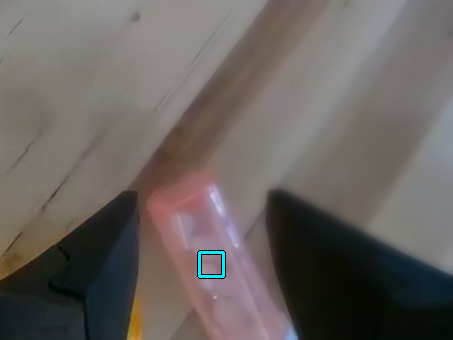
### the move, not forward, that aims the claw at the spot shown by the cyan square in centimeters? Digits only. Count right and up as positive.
+0.2, -2.8

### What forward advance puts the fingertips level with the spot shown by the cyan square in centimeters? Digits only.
1.2

